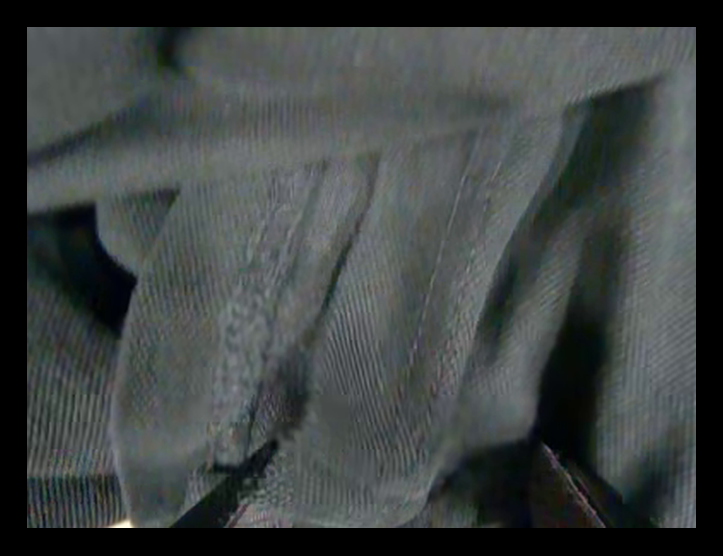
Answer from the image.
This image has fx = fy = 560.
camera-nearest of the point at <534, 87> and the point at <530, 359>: point at <534, 87>
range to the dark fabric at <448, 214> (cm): 8.1
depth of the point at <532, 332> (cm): 8.5
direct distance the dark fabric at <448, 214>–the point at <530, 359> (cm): 2.7
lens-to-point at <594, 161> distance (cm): 8.0
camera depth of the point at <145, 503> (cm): 9.1
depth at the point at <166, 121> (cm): 7.7
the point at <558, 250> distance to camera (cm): 8.3
